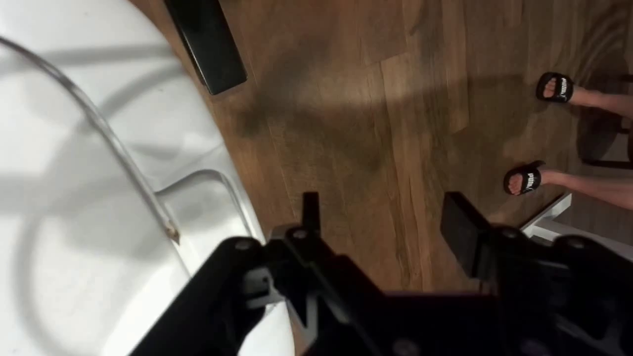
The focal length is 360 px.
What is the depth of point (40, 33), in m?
0.126
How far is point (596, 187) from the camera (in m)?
1.405
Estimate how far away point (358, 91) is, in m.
0.941
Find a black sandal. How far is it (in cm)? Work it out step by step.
Position in the image: (564, 90)
Opposite edges: (553, 101), (556, 73)
Apparent size = sqrt((556 - 553)^2 + (101 - 73)^2) = 28 px
True size: about 10.9 cm
Distance = focal length * true size / apparent size = 360 * 10.9 / 28 = 140.1 cm
